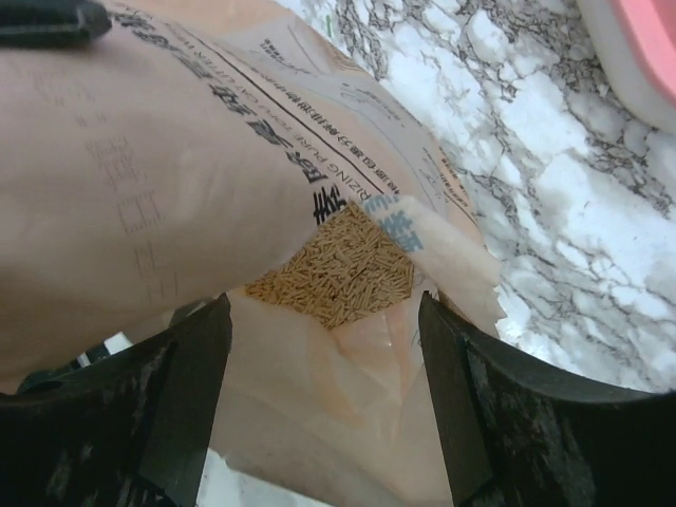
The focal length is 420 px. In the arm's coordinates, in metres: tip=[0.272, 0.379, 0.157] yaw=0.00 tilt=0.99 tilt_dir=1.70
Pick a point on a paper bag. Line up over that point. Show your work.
Paper bag: at (174, 153)
Spot straight below the gripper: (370, 306)
Error right in the picture ≈ -0.013 m
Error up in the picture ≈ 0.032 m
Picture right, in the arm's axes = (cos(yaw), sin(yaw)) = (cos(0.00), sin(0.00)) = (1.000, 0.000)
Picture up, in the arm's axes = (-sin(yaw), cos(yaw)) = (0.000, 1.000)
Move = error right × picture right + error up × picture up = -0.013 × (1.000, 0.000) + 0.032 × (0.000, 1.000) = (-0.013, 0.032) m
Goal = tip + move = (0.272, 0.379) + (-0.013, 0.032) = (0.259, 0.411) m
Distance to move = √((-0.013)² + 0.032²) = 0.035 m
Lined up to begin with (within 0.02 m)? 0.035 ≥ 0.02, so no
